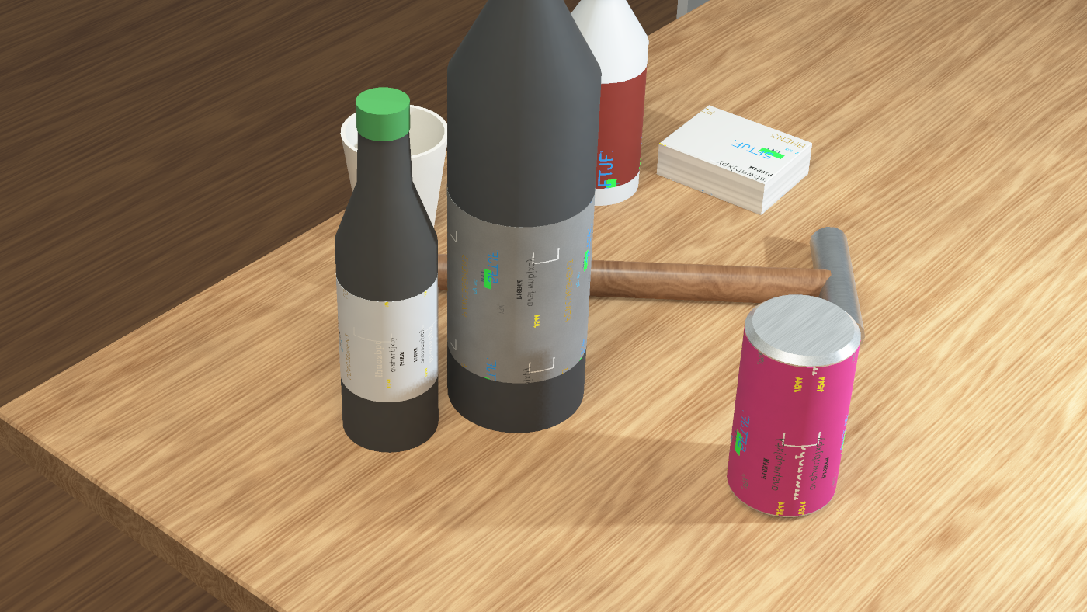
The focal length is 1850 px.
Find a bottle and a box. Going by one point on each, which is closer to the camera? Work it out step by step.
Bottle: pixel (387, 287), depth ≈ 106.2 cm
Box: pixel (734, 159), depth ≈ 136.9 cm
Comparison: 106.2 < 136.9
Closer: bottle
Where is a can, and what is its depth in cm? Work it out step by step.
Pixel: (792, 405)
Opposite edges: (779, 517), (807, 295)
Apparent size = √((807 − 779)² + (517 − 295)²) = 224 px
Actual size ≈ 13.4 cm
Depth = focal length × actual size ÷ apparent size = 1850 × 13.4 ÷ 224 = 110.7 cm
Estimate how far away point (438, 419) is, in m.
1.159
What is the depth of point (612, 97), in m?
1.312
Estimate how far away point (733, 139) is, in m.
1.392
